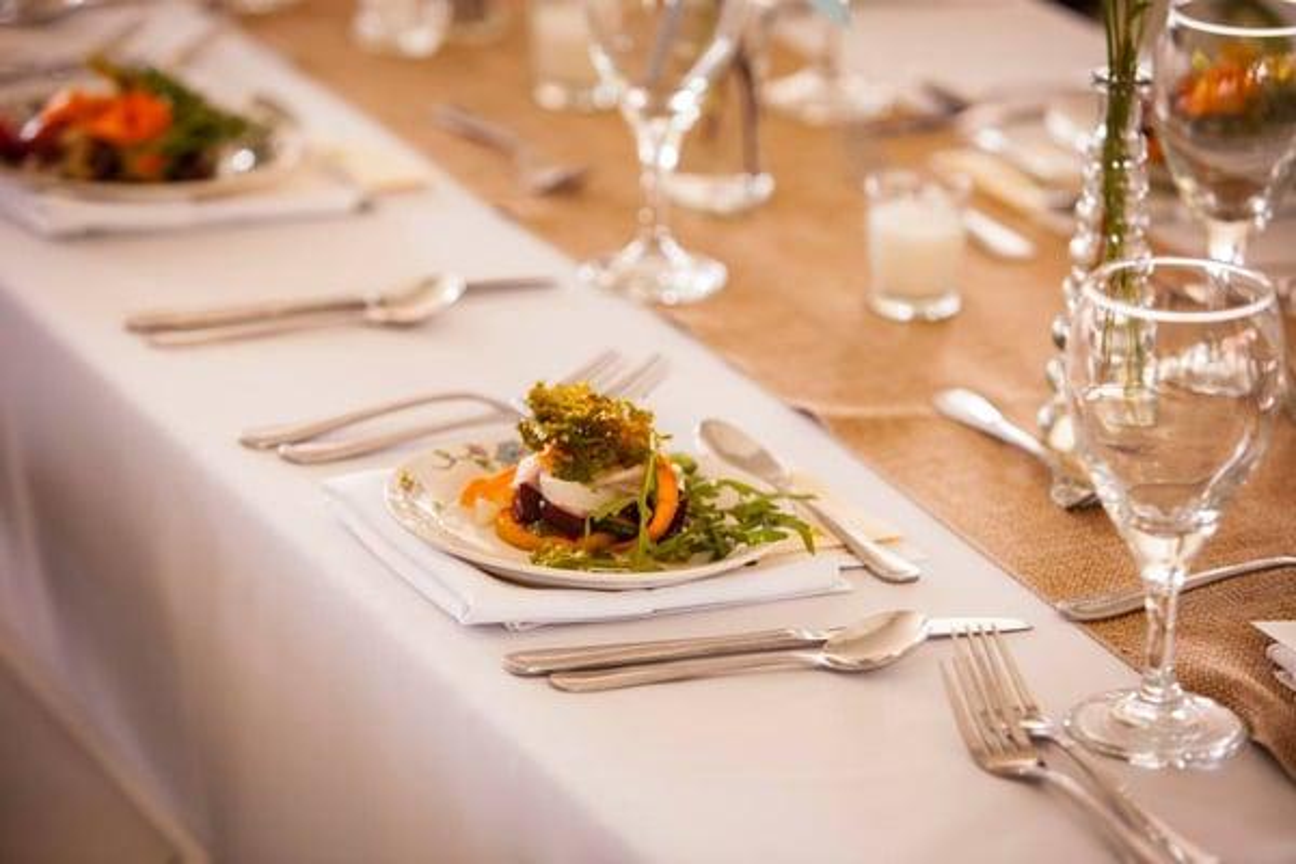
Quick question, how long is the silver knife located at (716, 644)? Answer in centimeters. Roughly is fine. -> 21 cm
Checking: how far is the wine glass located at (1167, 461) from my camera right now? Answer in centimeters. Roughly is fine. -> 119 cm
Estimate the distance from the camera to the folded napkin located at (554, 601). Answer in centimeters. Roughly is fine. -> 131 cm
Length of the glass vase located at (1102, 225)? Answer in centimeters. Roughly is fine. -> 19 cm
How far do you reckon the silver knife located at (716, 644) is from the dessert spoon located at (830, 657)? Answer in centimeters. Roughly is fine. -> 5 cm
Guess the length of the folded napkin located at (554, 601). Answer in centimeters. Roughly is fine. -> 21 cm
